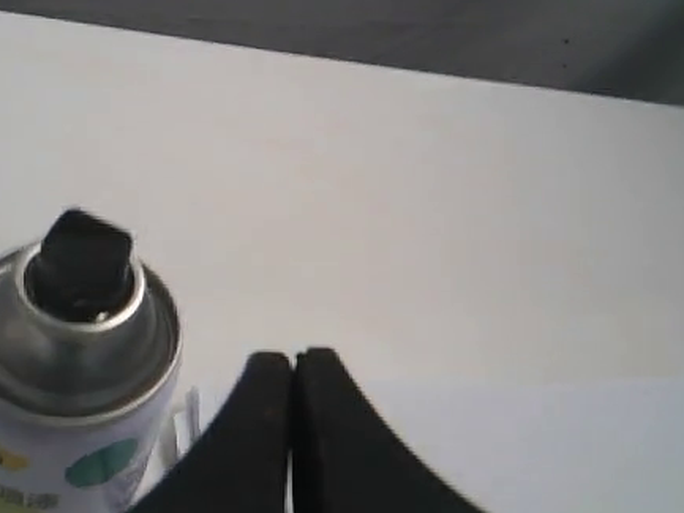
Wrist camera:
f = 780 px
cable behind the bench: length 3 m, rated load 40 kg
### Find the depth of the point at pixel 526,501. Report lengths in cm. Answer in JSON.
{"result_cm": 38.1}

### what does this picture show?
a pale, mostly empty surface with a silver-topped spray can at the left, the black fingers of a gripper at the bottom and a dark grey area along the top.

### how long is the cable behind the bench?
the cable behind the bench is 3 m long.

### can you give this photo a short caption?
a metal can with a black nozzle stands on a pale surface near a dark gripper.

